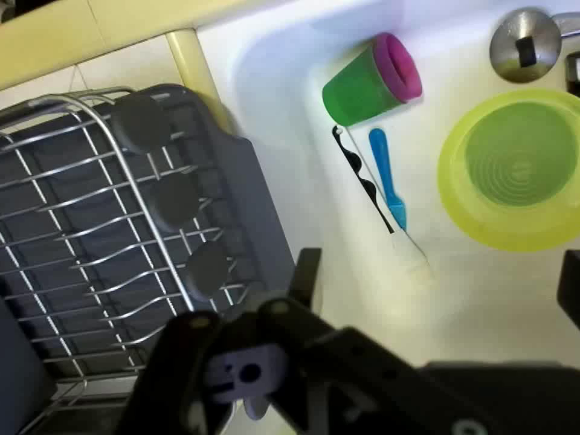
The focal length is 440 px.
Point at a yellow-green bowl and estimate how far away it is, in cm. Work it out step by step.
Location: (524, 226)
Edge pixels: (527, 89), (527, 251)
Size in pixels = 251 - 89 = 162 px
Physical size ~ 18.2 cm
Depth = focal length * physical size / size in pixels = 440 * 18.2 / 162 = 49.4 cm
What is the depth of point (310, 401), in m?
0.10
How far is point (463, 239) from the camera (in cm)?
59.2
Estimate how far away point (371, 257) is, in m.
0.63
